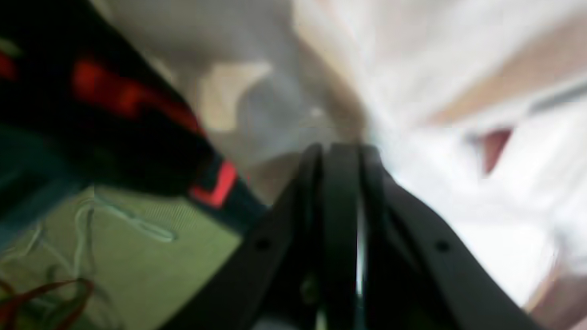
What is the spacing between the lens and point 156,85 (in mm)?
143

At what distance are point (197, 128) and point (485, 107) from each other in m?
0.088

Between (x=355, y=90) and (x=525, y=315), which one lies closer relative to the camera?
(x=525, y=315)

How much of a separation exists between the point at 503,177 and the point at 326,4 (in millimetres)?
69

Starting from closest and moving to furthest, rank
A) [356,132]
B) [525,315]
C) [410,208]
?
[525,315], [410,208], [356,132]

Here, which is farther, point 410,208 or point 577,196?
point 577,196

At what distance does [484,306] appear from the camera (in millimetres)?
63

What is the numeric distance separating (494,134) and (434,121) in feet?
0.062

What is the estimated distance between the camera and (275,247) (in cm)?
8.3

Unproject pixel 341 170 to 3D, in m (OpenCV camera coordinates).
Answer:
(0.011, 0.001, 0.097)

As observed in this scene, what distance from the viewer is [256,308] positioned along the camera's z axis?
0.068 meters

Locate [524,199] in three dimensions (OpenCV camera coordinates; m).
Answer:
(0.071, 0.010, 0.126)

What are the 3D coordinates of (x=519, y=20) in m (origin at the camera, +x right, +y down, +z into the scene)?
(0.058, -0.037, 0.110)

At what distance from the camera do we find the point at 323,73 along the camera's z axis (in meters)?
0.116

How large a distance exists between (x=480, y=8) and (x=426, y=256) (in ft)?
0.229

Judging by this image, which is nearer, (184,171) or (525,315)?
(525,315)

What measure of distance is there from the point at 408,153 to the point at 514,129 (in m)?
0.032

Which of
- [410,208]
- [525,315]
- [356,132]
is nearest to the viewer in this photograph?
[525,315]

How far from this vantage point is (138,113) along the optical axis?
0.466 ft

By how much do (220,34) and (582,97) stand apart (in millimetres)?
99

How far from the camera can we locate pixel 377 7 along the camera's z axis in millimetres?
116

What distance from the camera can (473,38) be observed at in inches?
4.47

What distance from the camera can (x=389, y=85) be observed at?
0.375 feet
